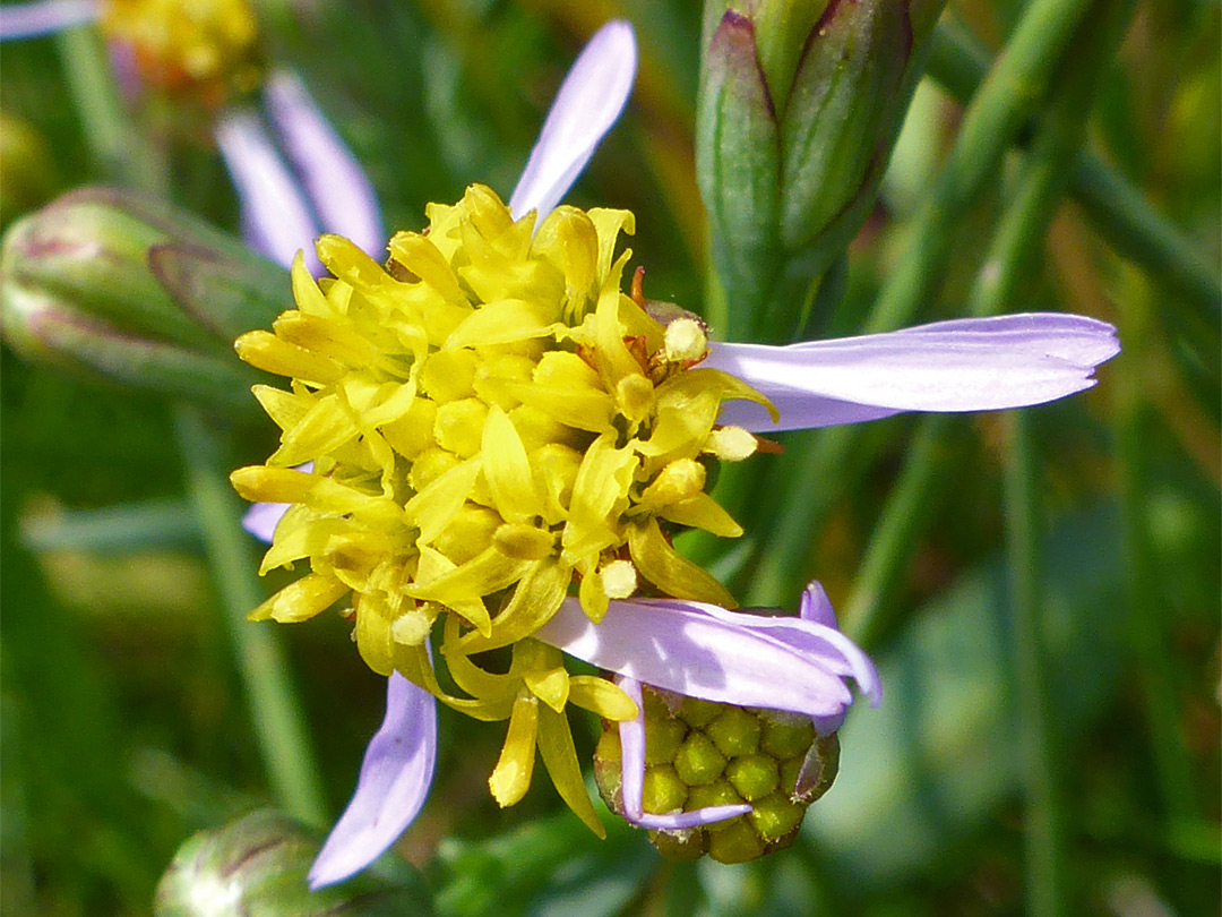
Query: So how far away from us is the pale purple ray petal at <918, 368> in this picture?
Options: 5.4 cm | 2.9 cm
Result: 5.4 cm
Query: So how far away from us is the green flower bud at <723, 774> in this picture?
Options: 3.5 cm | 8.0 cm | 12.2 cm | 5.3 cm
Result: 5.3 cm
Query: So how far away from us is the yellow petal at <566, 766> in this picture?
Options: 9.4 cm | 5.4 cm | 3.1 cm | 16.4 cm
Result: 5.4 cm
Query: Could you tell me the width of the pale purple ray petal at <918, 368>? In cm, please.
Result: 0.2 cm
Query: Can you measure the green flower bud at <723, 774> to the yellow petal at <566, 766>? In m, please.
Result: 0.004 m
